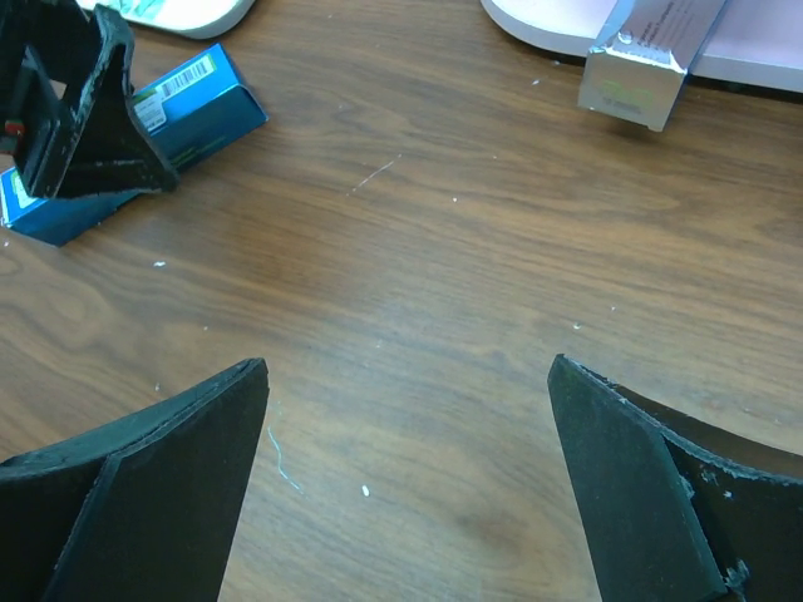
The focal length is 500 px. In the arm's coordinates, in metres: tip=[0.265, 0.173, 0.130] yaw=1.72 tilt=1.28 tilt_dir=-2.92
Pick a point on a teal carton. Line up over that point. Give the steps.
Teal carton: pixel (188, 107)
Where the gripper would land: (464, 429)
Error right in the image ≈ -0.171 m
Error up in the image ≈ 0.210 m
Image right, in the arm's axes = (cos(yaw), sin(yaw)) = (cos(1.72), sin(1.72)) = (-0.149, 0.989)
Image up, in the arm's axes = (-sin(yaw), cos(yaw)) = (-0.989, -0.149)
Move = error right * image right + error up * image up = -0.171 * (-0.149, 0.989) + 0.210 * (-0.989, -0.149) = (-0.182, -0.200) m
Target = tip + move = (0.265, 0.173) + (-0.182, -0.200) = (0.083, -0.027) m
Distance to move = sqrt((-0.182)^2 + (-0.200)^2) = 0.270 m
Lined up before moving (within 0.02 m)? 0.270 >= 0.02, so no
